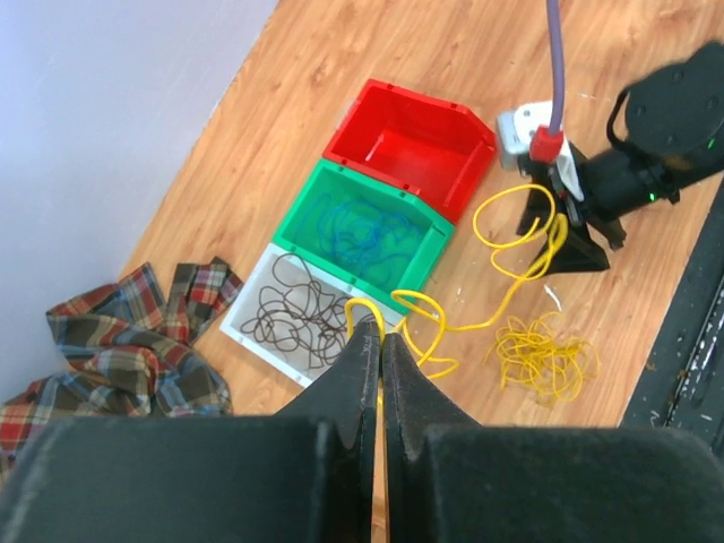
Prompt: how much further is the spot at column 120, row 265 than the spot at column 677, row 320 from the cam
I need it in cm.
Response: about 27 cm

Prompt: Estimate the distance from the camera to the spot at column 352, row 55. I need it in cm.
Response: about 74 cm

Prompt: Looking at this photo, is the spot at column 673, row 93 or the green plastic bin seen at column 429, row 258 farther from where the picture was taken?
Response: the green plastic bin seen at column 429, row 258

Prompt: If I'm looking through this camera, how far away is the spot at column 227, row 183 (cm)?
Response: about 75 cm

Prompt: How far away does the spot at column 213, row 405 sit from the point where this was shot (cm)?
Response: about 62 cm

Prompt: depth from camera for the spot at column 462, row 497
I need it in cm.
Response: about 3 cm

Prompt: Estimate the real-world distance between the green plastic bin seen at column 429, row 258 and the spot at column 227, row 183. I need it in cm.
Response: about 35 cm

